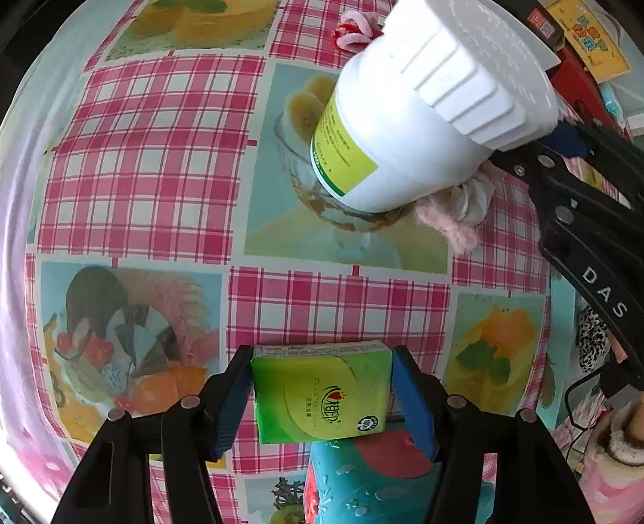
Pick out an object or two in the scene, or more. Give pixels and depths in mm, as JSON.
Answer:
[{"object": "flat tissue packet", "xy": [321, 394], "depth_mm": 103}, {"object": "tabletop", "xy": [149, 158], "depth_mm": 106}]

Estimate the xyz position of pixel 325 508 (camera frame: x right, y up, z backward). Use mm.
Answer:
(2, -98, -72)

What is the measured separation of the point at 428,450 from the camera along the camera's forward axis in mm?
61

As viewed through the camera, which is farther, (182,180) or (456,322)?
(456,322)

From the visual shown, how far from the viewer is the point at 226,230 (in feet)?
0.389

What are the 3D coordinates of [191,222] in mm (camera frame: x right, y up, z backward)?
(-61, 20, -114)

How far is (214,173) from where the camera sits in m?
0.116

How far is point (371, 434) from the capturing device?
11.9 cm

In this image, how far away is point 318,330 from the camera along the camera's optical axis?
0.420 ft

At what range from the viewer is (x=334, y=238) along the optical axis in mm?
131

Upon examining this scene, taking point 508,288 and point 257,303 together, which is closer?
point 257,303

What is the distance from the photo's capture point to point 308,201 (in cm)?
12.9

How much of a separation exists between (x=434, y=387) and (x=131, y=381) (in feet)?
0.463

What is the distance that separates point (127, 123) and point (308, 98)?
0.102 meters

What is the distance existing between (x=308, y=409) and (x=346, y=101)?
0.118 m

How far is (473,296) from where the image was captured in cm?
14.9

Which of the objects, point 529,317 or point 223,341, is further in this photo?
point 529,317

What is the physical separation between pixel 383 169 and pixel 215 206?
3.13 inches
